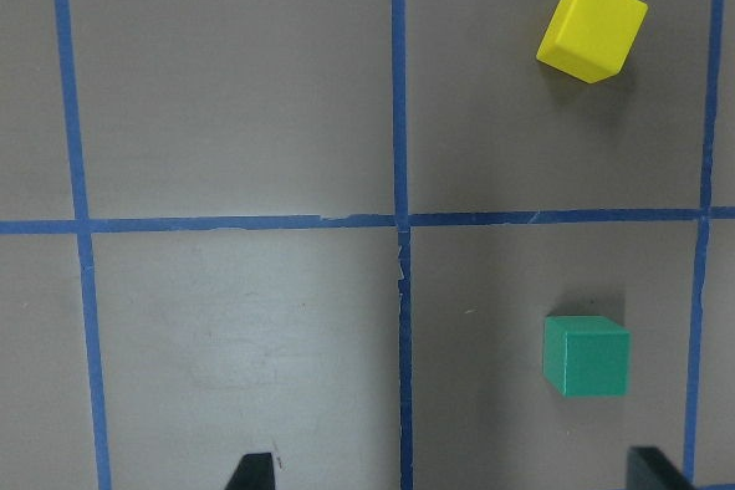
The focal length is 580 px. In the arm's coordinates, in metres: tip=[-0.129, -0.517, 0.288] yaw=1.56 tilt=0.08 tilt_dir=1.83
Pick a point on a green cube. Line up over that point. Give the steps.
Green cube: pixel (587, 347)
Spot straight below the gripper: (392, 294)
Gap right in the picture ≈ 0.138 m
Gap up in the picture ≈ -0.035 m
Picture right, in the arm's axes = (cos(yaw), sin(yaw)) = (cos(1.56), sin(1.56)) = (0.011, 1.000)
Picture up, in the arm's axes = (-sin(yaw), cos(yaw)) = (-1.000, 0.011)
Move = gap right * picture right + gap up * picture up = 0.138 * (0.011, 1.000) + (-0.035) * (-1.000, 0.011) = (0.037, 0.138) m
Target = tip + move = (-0.129, -0.517) + (0.037, 0.138) = (-0.092, -0.379) m
Length of the move = sqrt(0.037^2 + 0.138^2) = 0.143 m
Lined up to begin with (within 0.02 m)? 0.143 >= 0.02, so no
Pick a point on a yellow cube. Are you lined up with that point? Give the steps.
Yellow cube: pixel (595, 24)
Spot straight below the gripper: (392, 294)
Gap right in the picture ≈ 0.137 m
Gap up in the picture ≈ 0.189 m
Picture right, in the arm's axes = (cos(yaw), sin(yaw)) = (cos(1.56), sin(1.56)) = (0.011, 1.000)
Picture up, in the arm's axes = (-sin(yaw), cos(yaw)) = (-1.000, 0.011)
Move = gap right * picture right + gap up * picture up = 0.137 * (0.011, 1.000) + 0.189 * (-1.000, 0.011) = (-0.187, 0.139) m
Target = tip + move = (-0.129, -0.517) + (-0.187, 0.139) = (-0.316, -0.378) m
Length of the move = sqrt((-0.187)^2 + 0.139^2) = 0.233 m
Lined up (within 0.02 m)? 0.233 >= 0.02, so no
